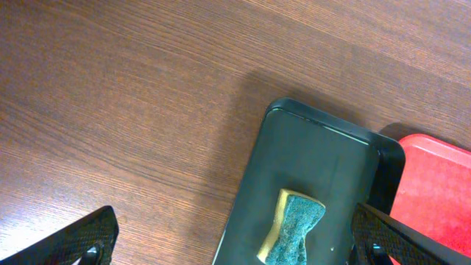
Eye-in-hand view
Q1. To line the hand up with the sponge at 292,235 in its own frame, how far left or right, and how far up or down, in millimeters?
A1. The gripper should go 68 millimeters right and 166 millimeters down.

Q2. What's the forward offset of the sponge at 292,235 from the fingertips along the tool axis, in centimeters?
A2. Close to 13.3 centimeters.

